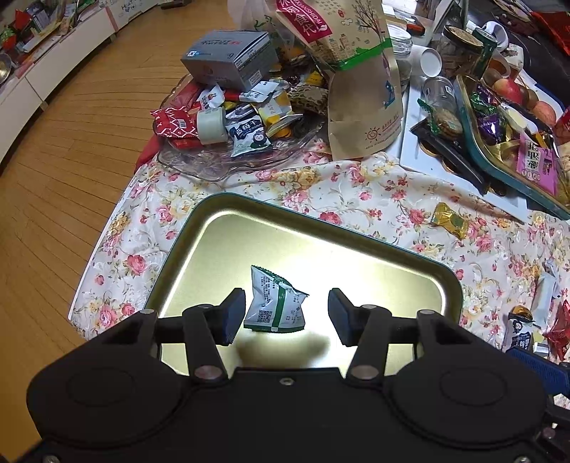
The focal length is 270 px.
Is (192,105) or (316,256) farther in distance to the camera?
(192,105)

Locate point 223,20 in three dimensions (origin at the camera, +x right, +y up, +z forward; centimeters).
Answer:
(-36.2, 119.3, 111.2)

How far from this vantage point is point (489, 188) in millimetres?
295

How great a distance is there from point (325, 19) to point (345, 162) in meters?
0.168

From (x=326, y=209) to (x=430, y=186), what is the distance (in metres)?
0.136

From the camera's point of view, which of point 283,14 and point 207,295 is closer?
point 283,14

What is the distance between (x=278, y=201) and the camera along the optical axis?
0.987 feet

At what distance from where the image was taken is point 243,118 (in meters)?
0.324

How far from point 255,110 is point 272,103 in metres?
0.025

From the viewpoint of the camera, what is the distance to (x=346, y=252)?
0.909 ft

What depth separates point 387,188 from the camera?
29.8 cm

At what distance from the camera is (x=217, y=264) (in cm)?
27.6

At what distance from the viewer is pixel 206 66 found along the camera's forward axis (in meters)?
0.303

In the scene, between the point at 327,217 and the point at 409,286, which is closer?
the point at 409,286

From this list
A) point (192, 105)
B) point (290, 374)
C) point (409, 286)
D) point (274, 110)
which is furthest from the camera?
point (192, 105)

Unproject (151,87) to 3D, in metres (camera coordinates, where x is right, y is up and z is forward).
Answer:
(-0.554, 0.587, 0.864)

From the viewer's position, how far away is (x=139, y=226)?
0.923ft

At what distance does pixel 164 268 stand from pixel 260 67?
281mm

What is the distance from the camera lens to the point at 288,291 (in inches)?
9.34

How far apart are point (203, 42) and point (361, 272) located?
0.382 m

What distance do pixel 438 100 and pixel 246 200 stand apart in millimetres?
322

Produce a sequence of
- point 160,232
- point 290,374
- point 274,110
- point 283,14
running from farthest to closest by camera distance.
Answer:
point 274,110, point 160,232, point 283,14, point 290,374

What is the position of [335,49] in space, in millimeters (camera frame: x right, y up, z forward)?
(47, 180, 215)
